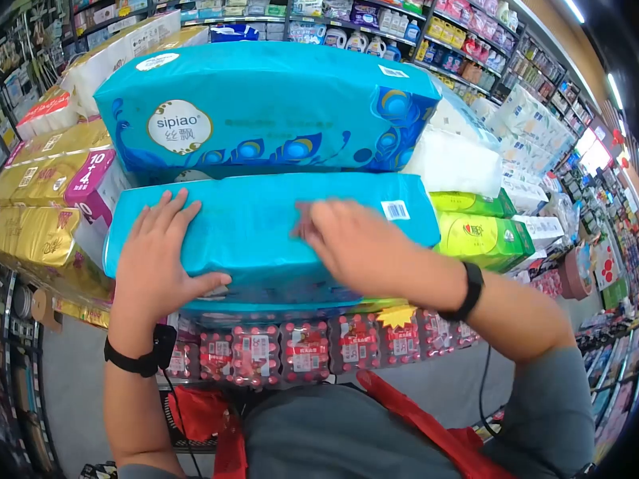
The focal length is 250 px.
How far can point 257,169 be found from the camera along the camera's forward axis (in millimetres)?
373

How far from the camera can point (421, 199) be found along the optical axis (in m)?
0.397

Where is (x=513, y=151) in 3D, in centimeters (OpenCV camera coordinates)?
(86.5, -37.1, 77.6)

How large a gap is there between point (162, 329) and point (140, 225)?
0.147 metres

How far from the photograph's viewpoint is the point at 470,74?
2021 millimetres

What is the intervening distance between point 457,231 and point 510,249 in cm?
24.3

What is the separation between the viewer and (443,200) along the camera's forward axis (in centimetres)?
60.8

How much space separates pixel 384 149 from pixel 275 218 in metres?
0.210

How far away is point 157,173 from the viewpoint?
40.6 cm

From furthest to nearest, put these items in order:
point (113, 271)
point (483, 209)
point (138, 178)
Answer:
point (483, 209) > point (138, 178) > point (113, 271)

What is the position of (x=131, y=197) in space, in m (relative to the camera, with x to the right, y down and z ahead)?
(-0.293, -0.063, 0.295)

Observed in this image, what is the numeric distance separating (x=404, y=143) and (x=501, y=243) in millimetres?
493

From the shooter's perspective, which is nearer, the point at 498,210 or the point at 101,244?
the point at 101,244

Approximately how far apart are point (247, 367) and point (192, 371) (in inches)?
17.05

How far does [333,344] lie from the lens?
90.7 cm

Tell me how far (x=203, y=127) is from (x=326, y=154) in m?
0.192

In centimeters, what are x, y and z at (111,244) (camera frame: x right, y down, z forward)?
(-30.2, 1.2, 26.3)

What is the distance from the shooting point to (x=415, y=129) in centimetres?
33.9

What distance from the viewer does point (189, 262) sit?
279 millimetres

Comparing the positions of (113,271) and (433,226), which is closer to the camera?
(113,271)

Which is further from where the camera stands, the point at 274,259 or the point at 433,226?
the point at 433,226

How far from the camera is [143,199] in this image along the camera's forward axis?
305mm

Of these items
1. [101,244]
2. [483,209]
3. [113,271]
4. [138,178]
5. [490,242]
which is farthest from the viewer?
[483,209]
